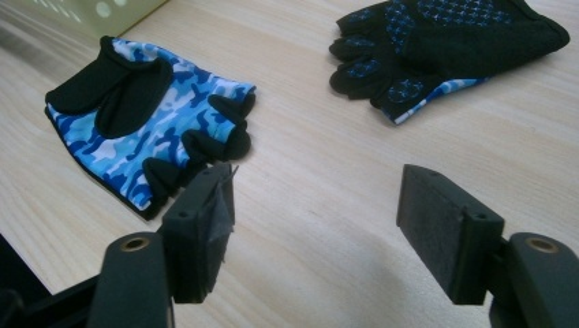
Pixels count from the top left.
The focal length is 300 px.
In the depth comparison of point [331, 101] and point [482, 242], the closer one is point [482, 242].
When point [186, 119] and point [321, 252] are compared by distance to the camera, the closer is point [321, 252].
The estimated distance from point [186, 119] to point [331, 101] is 0.08 m.
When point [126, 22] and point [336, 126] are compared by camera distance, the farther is point [126, 22].
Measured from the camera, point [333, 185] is 0.14 m away.
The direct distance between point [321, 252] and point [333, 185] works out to 0.03 m.
